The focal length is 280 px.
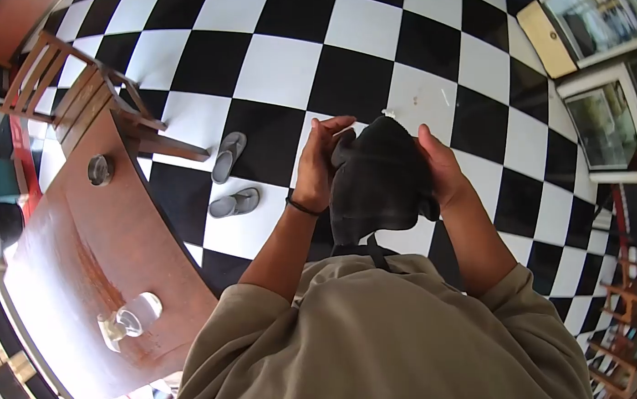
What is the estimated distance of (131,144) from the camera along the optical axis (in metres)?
0.632

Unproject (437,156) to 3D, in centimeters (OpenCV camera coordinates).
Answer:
(13.5, -5.0, 29.6)

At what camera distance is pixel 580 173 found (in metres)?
1.477

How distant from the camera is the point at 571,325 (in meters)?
1.525

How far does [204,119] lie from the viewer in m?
1.357

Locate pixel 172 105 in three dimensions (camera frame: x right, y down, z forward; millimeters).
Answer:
(-820, -523, 1355)

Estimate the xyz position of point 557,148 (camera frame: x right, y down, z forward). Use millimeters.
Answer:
(1716, -378, 1452)

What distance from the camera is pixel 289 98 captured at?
1.355 m

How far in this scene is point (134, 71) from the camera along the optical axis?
131.2 centimetres

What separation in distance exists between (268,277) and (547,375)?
35.3 centimetres

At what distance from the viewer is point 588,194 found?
1.512 metres

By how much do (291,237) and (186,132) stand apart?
124.0 cm

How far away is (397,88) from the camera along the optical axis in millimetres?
1375

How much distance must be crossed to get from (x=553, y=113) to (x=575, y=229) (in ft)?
3.075

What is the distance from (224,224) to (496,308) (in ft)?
4.223

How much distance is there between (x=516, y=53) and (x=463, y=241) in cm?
190.9

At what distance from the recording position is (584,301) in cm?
153.8
